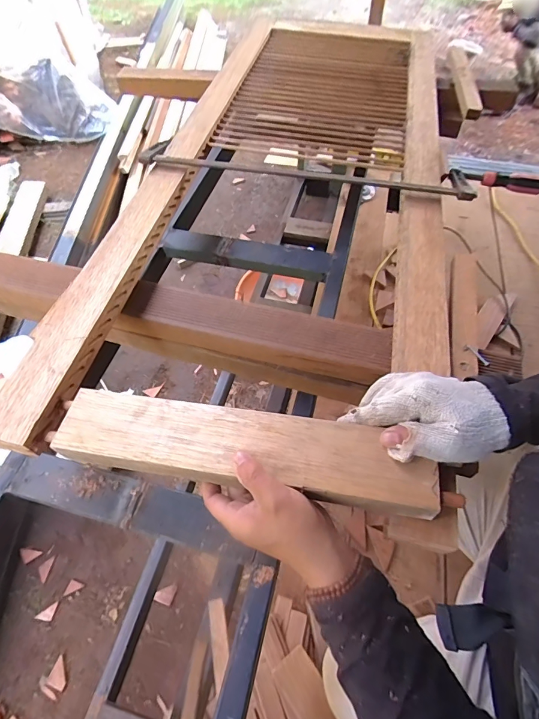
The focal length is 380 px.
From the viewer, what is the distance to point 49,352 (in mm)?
451

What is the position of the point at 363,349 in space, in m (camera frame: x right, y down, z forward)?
(0.125, -0.014, 0.505)

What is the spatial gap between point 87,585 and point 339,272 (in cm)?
145.3

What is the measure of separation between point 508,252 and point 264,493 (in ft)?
4.30

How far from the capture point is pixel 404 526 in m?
0.35

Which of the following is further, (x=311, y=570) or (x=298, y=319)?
(x=298, y=319)

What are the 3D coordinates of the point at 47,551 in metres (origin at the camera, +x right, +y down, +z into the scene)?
(-0.837, 0.725, 1.450)

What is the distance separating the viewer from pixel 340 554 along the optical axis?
0.34 meters

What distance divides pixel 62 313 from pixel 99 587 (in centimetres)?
133.2

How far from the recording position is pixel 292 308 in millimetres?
1157

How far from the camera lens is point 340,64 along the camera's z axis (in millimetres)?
931

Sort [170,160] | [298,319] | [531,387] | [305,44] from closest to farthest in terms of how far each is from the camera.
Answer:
[531,387], [298,319], [170,160], [305,44]

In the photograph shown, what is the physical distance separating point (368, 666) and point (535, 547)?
0.565 ft

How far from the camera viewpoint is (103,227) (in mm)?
2189

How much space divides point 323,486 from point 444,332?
0.847ft

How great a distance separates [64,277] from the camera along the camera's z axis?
0.59m

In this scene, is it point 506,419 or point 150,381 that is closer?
point 506,419

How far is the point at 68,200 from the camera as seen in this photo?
8.033 feet

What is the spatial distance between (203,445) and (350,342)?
0.25 meters

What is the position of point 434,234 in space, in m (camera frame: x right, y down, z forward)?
(0.252, -0.190, 0.576)

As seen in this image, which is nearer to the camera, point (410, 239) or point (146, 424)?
point (146, 424)

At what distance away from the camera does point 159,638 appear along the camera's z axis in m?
1.31

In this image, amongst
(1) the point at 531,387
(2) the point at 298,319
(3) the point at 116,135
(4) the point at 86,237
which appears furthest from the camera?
(3) the point at 116,135
